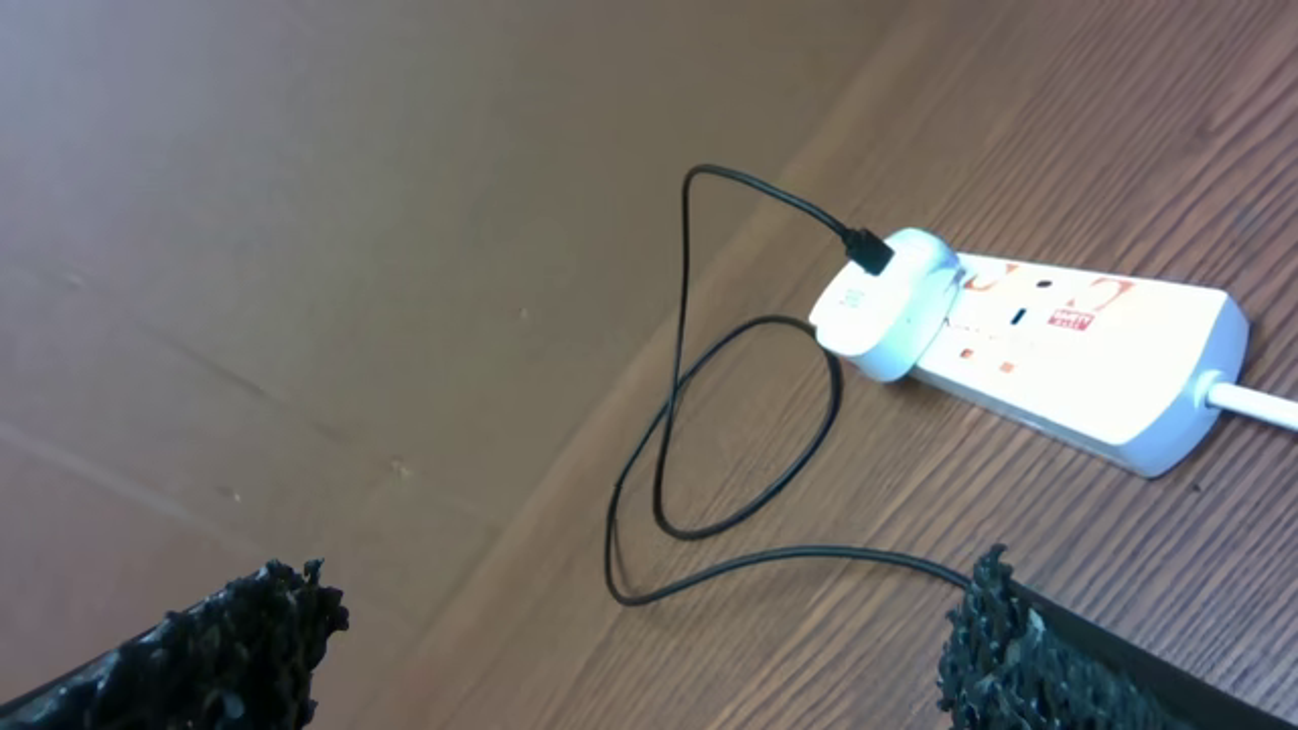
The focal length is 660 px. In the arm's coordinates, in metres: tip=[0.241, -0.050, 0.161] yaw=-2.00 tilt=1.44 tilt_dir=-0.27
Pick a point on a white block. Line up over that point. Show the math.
White block: pixel (887, 305)
Where the gripper would land: below the image
Error right in the image ≈ 0.018 m
Error up in the image ≈ 0.199 m
Image right, in the arm's axes = (cos(yaw), sin(yaw)) = (cos(-2.00), sin(-2.00)) = (-0.416, -0.909)
Image up, in the arm's axes = (-sin(yaw), cos(yaw)) = (0.909, -0.416)
Move = error right * image right + error up * image up = 0.018 * (-0.416, -0.909) + 0.199 * (0.909, -0.416) = (0.173, -0.099) m
Target = tip + move = (0.241, -0.050) + (0.173, -0.099) = (0.414, -0.149) m
Length of the move = sqrt(0.173^2 + (-0.099)^2) = 0.199 m
Lined up before moving (within 0.02 m)? 0.199 >= 0.02, so no
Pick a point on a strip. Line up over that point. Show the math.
Strip: pixel (1094, 355)
Where the gripper would land: below the image
Error right in the image ≈ 0.066 m
Error up in the image ≈ 0.134 m
Image right, in the arm's axes = (cos(yaw), sin(yaw)) = (cos(-2.00), sin(-2.00)) = (-0.416, -0.909)
Image up, in the arm's axes = (-sin(yaw), cos(yaw)) = (0.909, -0.416)
Move = error right * image right + error up * image up = 0.066 * (-0.416, -0.909) + 0.134 * (0.909, -0.416) = (0.094, -0.116) m
Target = tip + move = (0.241, -0.050) + (0.094, -0.116) = (0.335, -0.166) m
Length of the move = sqrt(0.094^2 + (-0.116)^2) = 0.149 m
Lined up before moving (within 0.02 m)? 0.149 >= 0.02, so no
